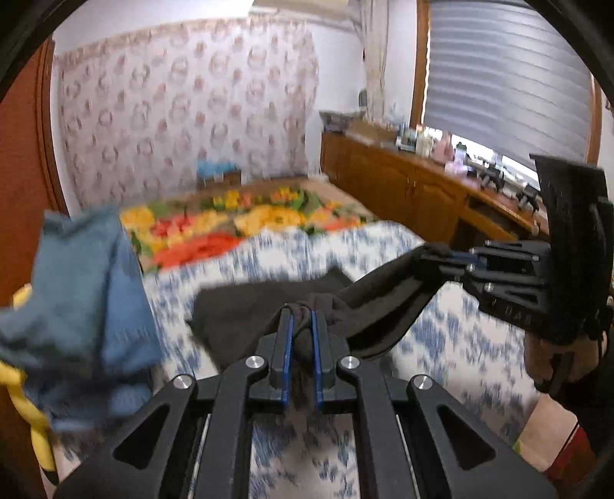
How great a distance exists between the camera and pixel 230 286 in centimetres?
30.8

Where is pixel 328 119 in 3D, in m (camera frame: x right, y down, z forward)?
(0.222, -1.301, 1.982)

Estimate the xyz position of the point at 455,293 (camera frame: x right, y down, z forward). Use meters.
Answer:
(0.252, 0.064, 0.335)

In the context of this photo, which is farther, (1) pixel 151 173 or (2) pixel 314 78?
(2) pixel 314 78

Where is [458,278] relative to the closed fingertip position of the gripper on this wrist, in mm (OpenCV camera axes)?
(114, -18, 18)

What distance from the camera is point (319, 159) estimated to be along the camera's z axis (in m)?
2.245

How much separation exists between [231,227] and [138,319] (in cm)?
86.5

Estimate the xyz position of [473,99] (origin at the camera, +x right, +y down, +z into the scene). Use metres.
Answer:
(1.208, -1.123, 1.085)

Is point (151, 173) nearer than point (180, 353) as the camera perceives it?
No

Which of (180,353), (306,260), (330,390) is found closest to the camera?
(330,390)

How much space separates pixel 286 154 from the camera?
6.642 feet

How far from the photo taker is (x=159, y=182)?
5.345ft

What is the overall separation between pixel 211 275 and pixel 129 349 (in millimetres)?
194

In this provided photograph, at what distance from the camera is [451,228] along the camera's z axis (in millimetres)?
1178

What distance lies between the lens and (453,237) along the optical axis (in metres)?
1.199

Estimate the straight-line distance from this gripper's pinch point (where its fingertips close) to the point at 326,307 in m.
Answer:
0.022

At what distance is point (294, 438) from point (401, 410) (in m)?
0.157

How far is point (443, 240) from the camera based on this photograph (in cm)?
124.5

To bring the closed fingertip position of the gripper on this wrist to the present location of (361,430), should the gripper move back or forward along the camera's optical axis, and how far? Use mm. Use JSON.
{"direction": "back", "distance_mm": 80}

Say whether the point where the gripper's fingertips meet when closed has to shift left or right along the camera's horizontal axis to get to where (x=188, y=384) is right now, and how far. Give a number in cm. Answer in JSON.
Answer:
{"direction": "left", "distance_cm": 3.9}

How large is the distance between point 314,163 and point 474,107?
1.595 metres

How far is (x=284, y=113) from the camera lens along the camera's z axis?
5.865 ft

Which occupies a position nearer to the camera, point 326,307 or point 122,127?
point 326,307

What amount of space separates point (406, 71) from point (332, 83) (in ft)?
2.387

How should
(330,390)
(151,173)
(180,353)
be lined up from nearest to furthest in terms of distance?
1. (330,390)
2. (180,353)
3. (151,173)

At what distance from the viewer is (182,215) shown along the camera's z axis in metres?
1.057

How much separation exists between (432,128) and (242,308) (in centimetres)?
198.9
